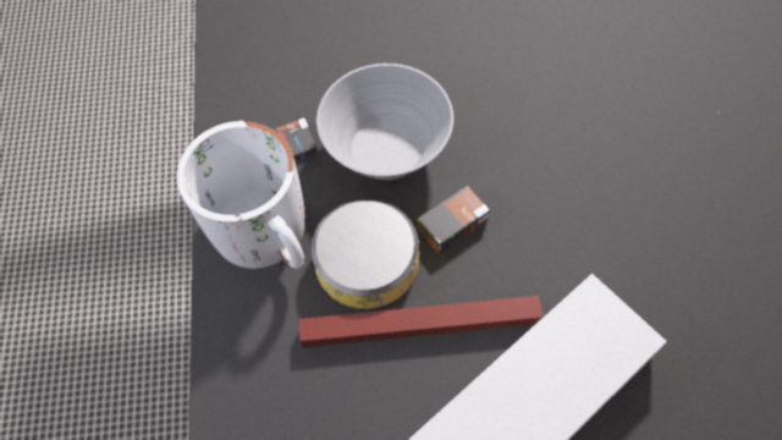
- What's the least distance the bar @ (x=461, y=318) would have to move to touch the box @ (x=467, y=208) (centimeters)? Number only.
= 5
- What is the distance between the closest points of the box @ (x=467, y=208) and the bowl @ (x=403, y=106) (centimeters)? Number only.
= 3
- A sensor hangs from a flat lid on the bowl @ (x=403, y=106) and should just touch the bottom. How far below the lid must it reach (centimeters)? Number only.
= 5
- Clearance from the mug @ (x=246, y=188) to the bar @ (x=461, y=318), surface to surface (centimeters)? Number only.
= 4
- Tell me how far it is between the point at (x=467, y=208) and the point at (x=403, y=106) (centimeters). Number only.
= 12
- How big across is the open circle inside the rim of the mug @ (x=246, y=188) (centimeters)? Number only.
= 8
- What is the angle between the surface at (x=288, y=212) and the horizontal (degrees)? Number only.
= 89
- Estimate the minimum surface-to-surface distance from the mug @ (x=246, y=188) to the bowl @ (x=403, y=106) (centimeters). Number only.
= 3
